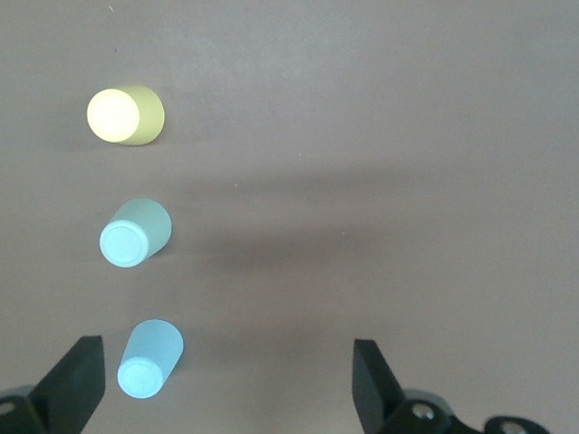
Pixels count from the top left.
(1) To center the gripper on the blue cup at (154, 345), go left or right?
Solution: The lateral correction needed for the blue cup at (154, 345) is to the left.
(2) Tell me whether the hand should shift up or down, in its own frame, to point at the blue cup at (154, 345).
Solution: To aim directly at the blue cup at (154, 345), the end effector must shift, in its own frame, down.
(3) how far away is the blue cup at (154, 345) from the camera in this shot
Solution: The distance from the camera to the blue cup at (154, 345) is 533 mm.
